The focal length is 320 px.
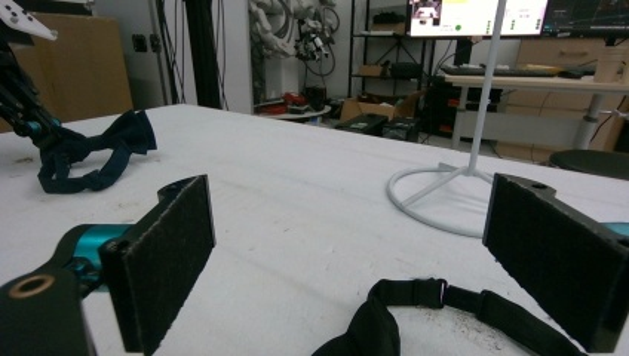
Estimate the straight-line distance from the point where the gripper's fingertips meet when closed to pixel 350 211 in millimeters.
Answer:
163

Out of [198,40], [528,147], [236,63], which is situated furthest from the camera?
[236,63]

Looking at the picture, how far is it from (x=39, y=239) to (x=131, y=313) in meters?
0.239

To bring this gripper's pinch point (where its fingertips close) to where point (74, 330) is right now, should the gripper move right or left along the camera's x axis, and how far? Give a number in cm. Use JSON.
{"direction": "left", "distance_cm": 4.2}

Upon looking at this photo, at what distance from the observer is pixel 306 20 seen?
3.105m

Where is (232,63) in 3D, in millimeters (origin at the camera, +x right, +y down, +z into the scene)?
(-625, -864, 2428)

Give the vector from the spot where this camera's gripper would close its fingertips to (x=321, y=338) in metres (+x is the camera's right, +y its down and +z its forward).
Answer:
(-0.006, 0.072, 0.044)

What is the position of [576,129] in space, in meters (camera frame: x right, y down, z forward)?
(1.284, -0.234, 1.571)

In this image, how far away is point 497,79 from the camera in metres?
1.289

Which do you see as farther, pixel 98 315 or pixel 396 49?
pixel 396 49

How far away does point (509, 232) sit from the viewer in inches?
3.54

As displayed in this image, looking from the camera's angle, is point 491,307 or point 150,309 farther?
point 491,307

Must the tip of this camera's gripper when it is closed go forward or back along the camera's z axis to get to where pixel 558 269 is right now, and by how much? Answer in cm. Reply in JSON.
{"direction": "back", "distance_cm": 4.0}

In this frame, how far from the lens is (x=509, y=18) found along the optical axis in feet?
4.797

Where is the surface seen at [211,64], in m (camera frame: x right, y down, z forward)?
(-0.456, -0.498, 1.417)

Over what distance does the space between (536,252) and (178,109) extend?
697 mm

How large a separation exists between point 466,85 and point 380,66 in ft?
6.021

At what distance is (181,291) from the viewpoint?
0.254 feet

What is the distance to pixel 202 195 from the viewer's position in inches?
3.62

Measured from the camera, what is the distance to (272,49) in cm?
282.9

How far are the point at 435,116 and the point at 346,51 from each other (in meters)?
1.248

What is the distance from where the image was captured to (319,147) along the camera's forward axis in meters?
0.435

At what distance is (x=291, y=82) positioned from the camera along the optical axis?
3.174 m

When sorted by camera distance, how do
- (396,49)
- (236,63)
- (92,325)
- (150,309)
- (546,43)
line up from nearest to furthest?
(150,309)
(92,325)
(546,43)
(236,63)
(396,49)

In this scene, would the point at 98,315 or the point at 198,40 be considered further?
the point at 198,40

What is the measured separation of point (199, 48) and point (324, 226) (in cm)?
136.3

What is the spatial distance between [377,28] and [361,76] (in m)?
0.459
